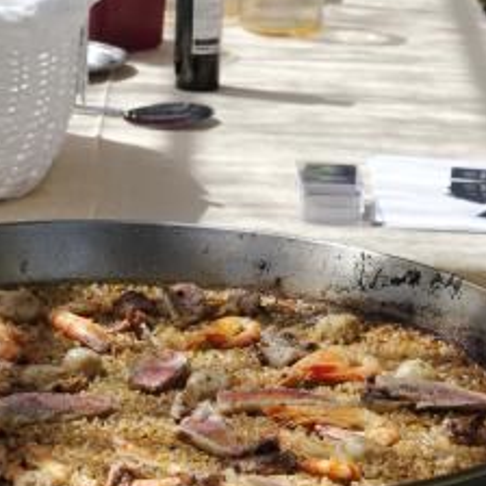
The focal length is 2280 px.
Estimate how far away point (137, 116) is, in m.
3.133
